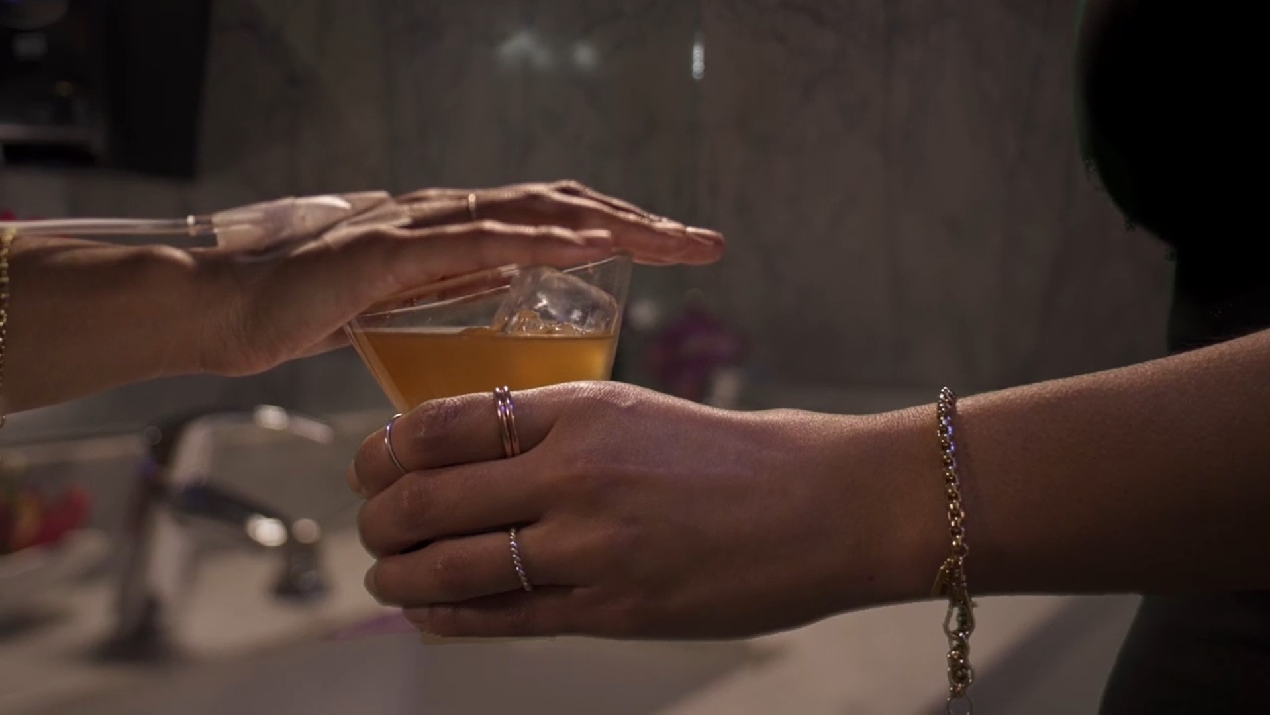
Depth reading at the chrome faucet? 27.0 inches
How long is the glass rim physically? 3.8 inches
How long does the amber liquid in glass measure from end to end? 3.1 inches
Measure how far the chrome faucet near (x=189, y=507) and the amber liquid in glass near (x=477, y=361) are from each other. 13.3 inches
